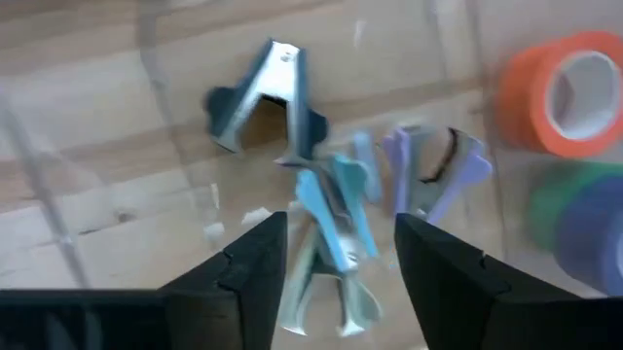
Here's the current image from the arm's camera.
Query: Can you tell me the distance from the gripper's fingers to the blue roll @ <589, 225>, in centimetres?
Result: 12.9 cm.
